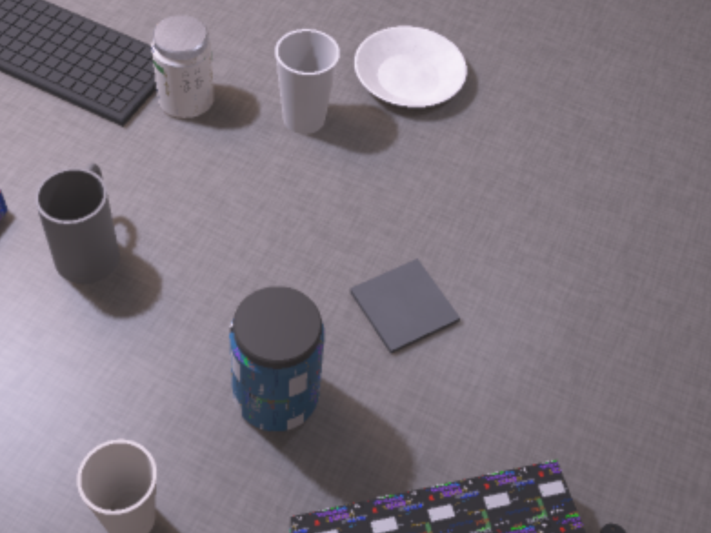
the depth at the cup at (120, 488)? Answer in a sentence. It's roughly 93.6 cm from the lens.
What is the distance between the plate at (410, 66) and the cup at (120, 488), measured point to point? Tell me briefly. Straight line: 66.9 cm.
Which of the plate at (410, 66) and the point at (602, 368) is the camera farther from? Answer in a sentence. It's the plate at (410, 66).
How far away from the viewer does the point at (202, 462) sit? Answer in a sentence. I'd say 97.9 cm.
Can you see whether the point at (75, 135) or the point at (110, 484) is farther from the camera? Tell me briefly. Farther: the point at (75, 135)
So which is further, the point at (390, 350) or the point at (375, 62)? Answer in a sentence. That would be the point at (375, 62).
What is the Euclidean distance between the point at (202, 462) and the point at (375, 62)? Tell me briefly. 59.0 cm or so.
How much distance separates the camera from the point at (173, 102)? Tell me briefly. Maybe 120.3 cm.
